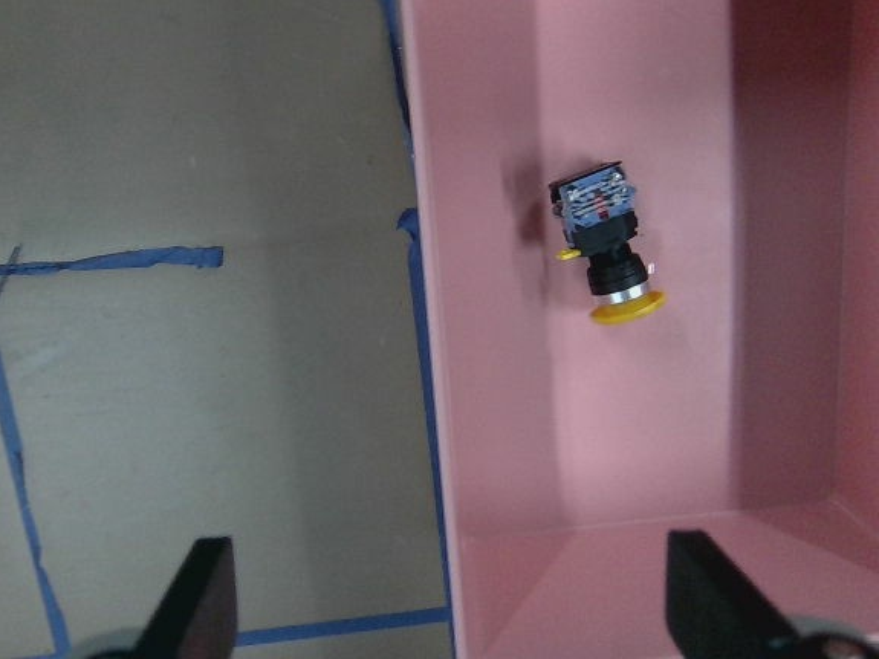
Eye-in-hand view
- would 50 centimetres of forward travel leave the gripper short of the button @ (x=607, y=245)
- no
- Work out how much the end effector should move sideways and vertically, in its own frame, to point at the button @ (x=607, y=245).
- 9.1 centimetres to the right; 6.2 centimetres up
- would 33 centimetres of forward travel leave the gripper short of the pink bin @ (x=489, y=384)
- no
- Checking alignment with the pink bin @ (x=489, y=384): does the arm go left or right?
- right
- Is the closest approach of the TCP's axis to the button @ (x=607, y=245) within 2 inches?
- no
